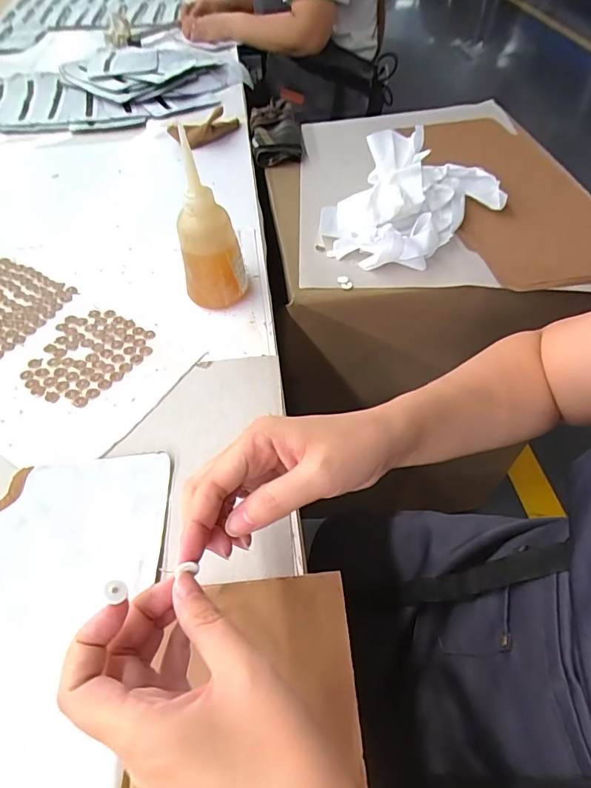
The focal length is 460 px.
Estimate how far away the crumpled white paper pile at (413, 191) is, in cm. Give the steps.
Edges: (422, 125), (329, 257)
True size ≈ 20.9 cm
Apparent size = sqrt((422 - 329)^2 + (257 - 125)^2) = 161 px
Distance = focal length * true size / apparent size = 460 * 20.9 / 161 = 59.7 cm
